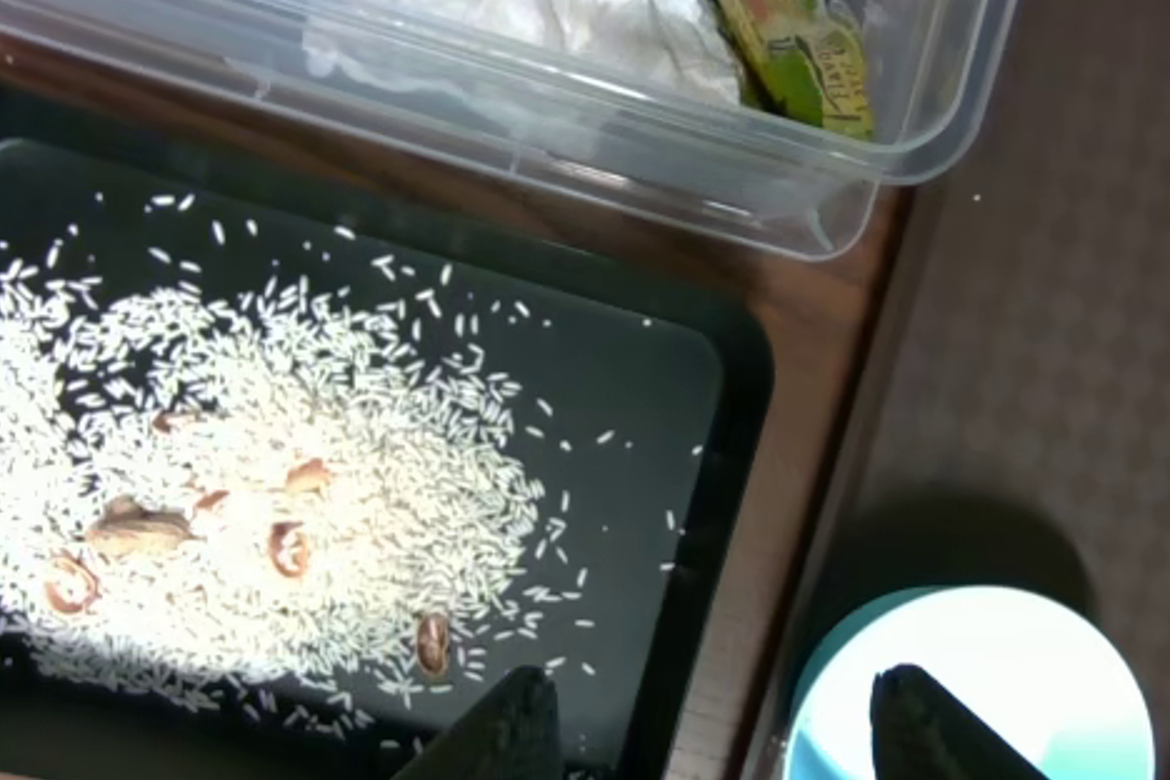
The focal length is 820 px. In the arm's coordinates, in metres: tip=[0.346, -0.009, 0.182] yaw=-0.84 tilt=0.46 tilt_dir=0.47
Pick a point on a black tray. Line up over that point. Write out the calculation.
Black tray: pixel (643, 361)
Where the gripper would land: (633, 511)
Error right in the image ≈ 0.004 m
Error up in the image ≈ 0.052 m
Image right, in the arm's axes = (cos(yaw), sin(yaw)) = (cos(-0.84), sin(-0.84)) = (0.667, -0.745)
Image up, in the arm's axes = (-sin(yaw), cos(yaw)) = (0.745, 0.667)
Move = error right * image right + error up * image up = 0.004 * (0.667, -0.745) + 0.052 * (0.745, 0.667) = (0.041, 0.032) m
Target = tip + move = (0.346, -0.009) + (0.041, 0.032) = (0.387, 0.023) m
Distance to move = sqrt(0.041^2 + 0.032^2) = 0.052 m
Lined up before the move (within 0.02 m)? 0.052 >= 0.02, so no
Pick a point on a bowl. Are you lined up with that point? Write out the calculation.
Bowl: pixel (1006, 646)
Where the gripper would land: (633, 511)
Error right in the image ≈ 0.131 m
Error up in the image ≈ -0.047 m
Image right, in the arm's axes = (cos(yaw), sin(yaw)) = (cos(-0.84), sin(-0.84)) = (0.667, -0.745)
Image up, in the arm's axes = (-sin(yaw), cos(yaw)) = (0.745, 0.667)
Move = error right * image right + error up * image up = 0.131 * (0.667, -0.745) + (-0.047) * (0.745, 0.667) = (0.052, -0.129) m
Target = tip + move = (0.346, -0.009) + (0.052, -0.129) = (0.398, -0.138) m
Distance to move = sqrt(0.052^2 + (-0.129)^2) = 0.139 m
Lined up (within 0.02 m)? 0.139 >= 0.02, so no
